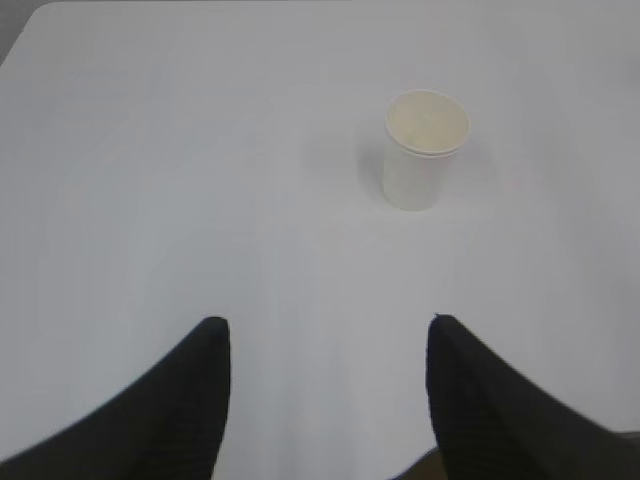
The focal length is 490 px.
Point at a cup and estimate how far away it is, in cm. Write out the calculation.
Pixel: (427, 124)
Edge pixels: (423, 209), (429, 91)
Size in the image = sqrt((429 - 423)^2 + (209 - 91)^2) = 118 px
True size: about 10.3 cm
Depth = focal length * true size / size in the image = 490 * 10.3 / 118 = 42.8 cm
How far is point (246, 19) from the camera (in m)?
0.638
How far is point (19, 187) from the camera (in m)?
0.452
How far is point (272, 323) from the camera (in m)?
0.374
